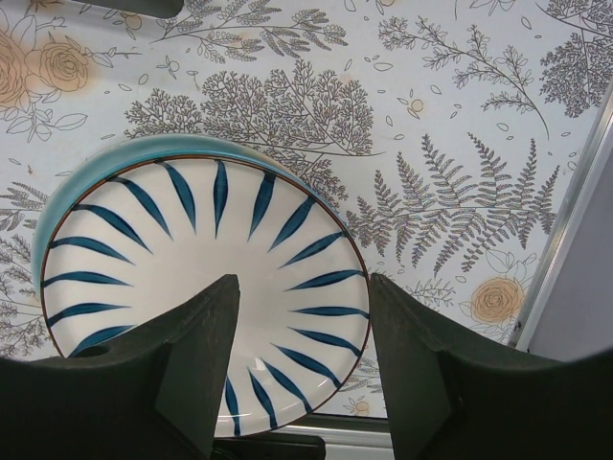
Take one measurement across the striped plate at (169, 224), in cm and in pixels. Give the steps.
Physical size ≈ 19.7 cm
Edges: (70, 209), (356, 360)
Size in the image = sqrt((356 - 70)^2 + (360 - 209)^2) = 323 px
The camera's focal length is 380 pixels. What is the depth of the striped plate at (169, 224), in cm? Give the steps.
Distance from the camera = focal length * physical size / size in the image = 380 * 19.7 / 323 = 23.2 cm
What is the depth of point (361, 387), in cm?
30.8
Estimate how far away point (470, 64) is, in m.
0.226
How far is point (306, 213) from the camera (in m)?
0.221
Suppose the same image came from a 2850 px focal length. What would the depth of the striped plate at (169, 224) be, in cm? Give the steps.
Distance from the camera = focal length * physical size / size in the image = 2850 * 19.7 / 323 = 173.8 cm
